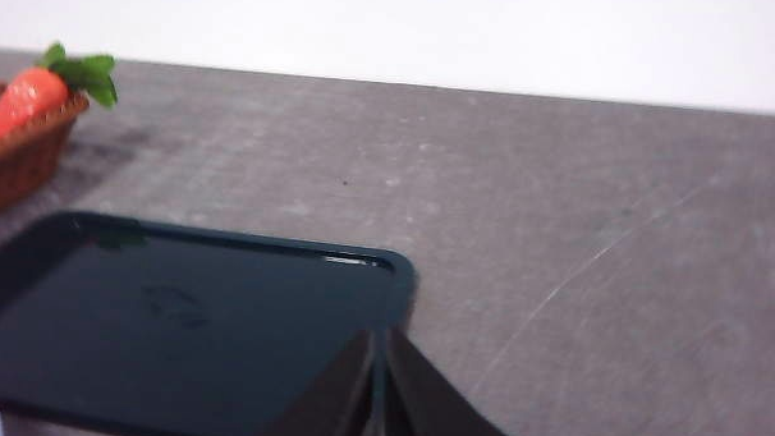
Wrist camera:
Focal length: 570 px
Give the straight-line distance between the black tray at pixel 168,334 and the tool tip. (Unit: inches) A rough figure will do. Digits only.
9
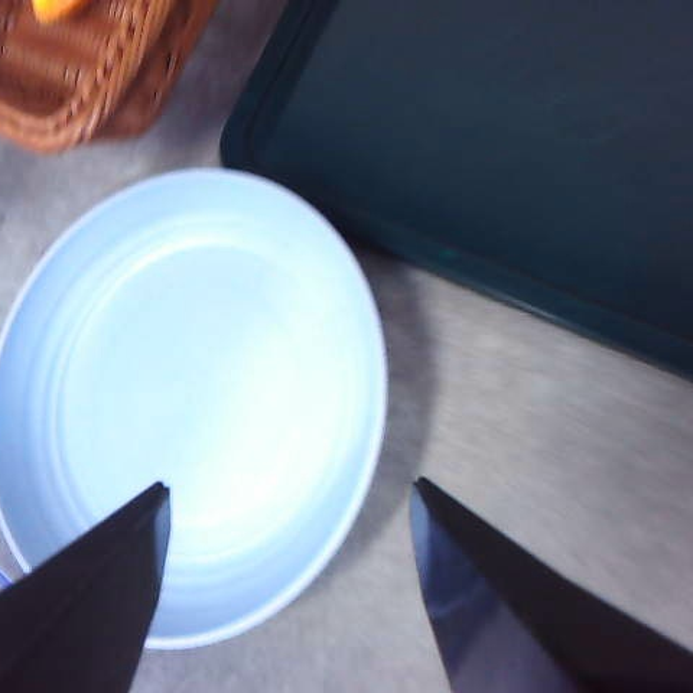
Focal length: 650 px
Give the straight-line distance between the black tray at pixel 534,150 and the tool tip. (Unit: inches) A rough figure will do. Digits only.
7
